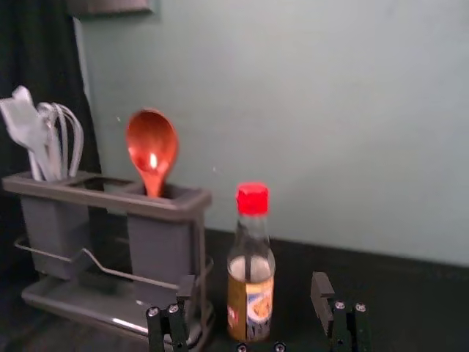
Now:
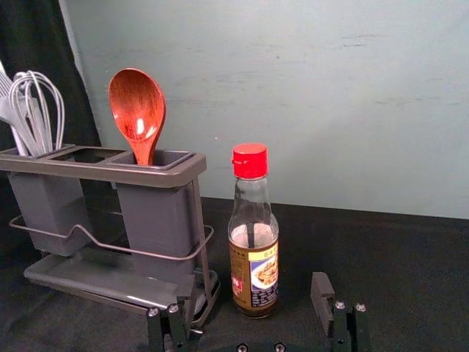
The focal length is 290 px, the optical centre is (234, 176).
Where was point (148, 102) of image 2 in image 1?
[162, 139]
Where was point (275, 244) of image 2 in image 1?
[271, 279]
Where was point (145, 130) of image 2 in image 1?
[157, 165]
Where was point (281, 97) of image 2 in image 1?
[279, 135]
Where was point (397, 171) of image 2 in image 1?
[389, 211]
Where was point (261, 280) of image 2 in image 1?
[257, 312]
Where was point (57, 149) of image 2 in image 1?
[71, 176]
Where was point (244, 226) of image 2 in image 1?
[243, 259]
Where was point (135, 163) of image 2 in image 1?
[146, 194]
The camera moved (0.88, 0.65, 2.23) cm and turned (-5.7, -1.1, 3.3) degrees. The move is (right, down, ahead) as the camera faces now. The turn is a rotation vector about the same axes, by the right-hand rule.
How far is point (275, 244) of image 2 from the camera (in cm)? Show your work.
Same point in image 1: (271, 279)
Lens distortion: small
Without the rotation = (271, 279) rotated by (5.7, 1.1, -3.3) degrees = (280, 245)
Parallax in x = 280 - 275 = 5 px, too small to triangulate
Estimated depth ≈ 26.7 cm
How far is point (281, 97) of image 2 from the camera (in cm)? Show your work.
Same point in image 1: (279, 135)
Lens distortion: small
Without the rotation = (279, 135) rotated by (5.7, 1.1, -3.3) degrees = (282, 102)
Parallax in y = 102 - 97 = 5 px, too small to triangulate
Estimated depth ≈ 74.2 cm
